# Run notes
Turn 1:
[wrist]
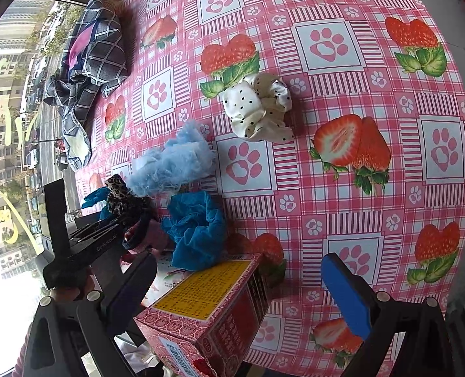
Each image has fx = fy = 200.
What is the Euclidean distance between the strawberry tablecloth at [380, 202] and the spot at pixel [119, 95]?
44.7 cm or so.
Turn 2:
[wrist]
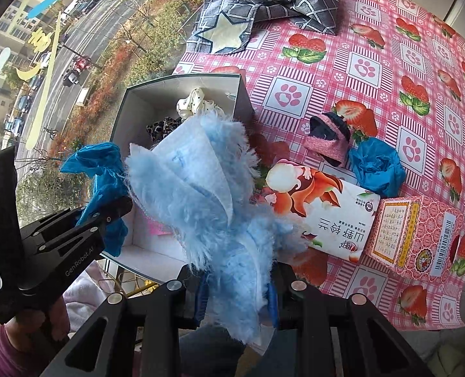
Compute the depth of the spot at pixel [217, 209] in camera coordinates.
About 8.9 cm.
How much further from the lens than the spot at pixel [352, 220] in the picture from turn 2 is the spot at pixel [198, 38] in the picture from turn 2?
Looks like 13.5 cm.
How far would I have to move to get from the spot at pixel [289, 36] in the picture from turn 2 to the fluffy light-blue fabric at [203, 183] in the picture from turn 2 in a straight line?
That's roughly 41.1 cm.
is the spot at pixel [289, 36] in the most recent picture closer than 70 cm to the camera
yes
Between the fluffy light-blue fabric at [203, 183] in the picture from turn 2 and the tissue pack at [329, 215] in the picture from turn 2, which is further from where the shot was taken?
That would be the tissue pack.
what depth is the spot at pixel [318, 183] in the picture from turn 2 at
22.4 cm.
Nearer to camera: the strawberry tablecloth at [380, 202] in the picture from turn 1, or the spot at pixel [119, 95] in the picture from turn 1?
The strawberry tablecloth at [380, 202] in the picture from turn 1 is closest.
